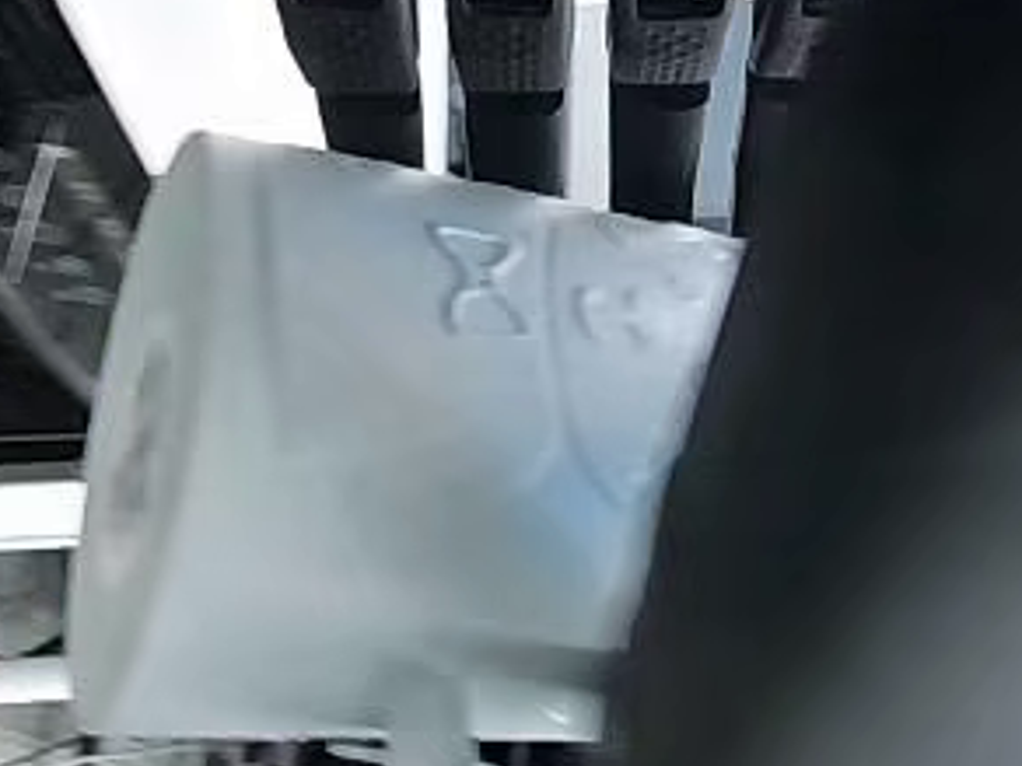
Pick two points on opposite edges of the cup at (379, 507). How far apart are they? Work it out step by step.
Real size ≈ 5.8 cm
Opposite edges: (332, 737), (447, 178)
Size in the image = √((447 - 332)² + (737 - 178)²) = 571 px
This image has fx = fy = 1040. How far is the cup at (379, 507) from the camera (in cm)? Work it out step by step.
Distance from the camera = focal length × real size / size in the image = 1040 × 5.8 / 571 = 10.6 cm
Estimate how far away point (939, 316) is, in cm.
4.8
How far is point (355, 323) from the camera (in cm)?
10.1
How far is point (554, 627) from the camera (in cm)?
9.9
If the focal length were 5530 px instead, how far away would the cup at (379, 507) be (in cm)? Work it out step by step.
Distance from the camera = focal length × real size / size in the image = 5530 × 5.8 / 571 = 56.2 cm
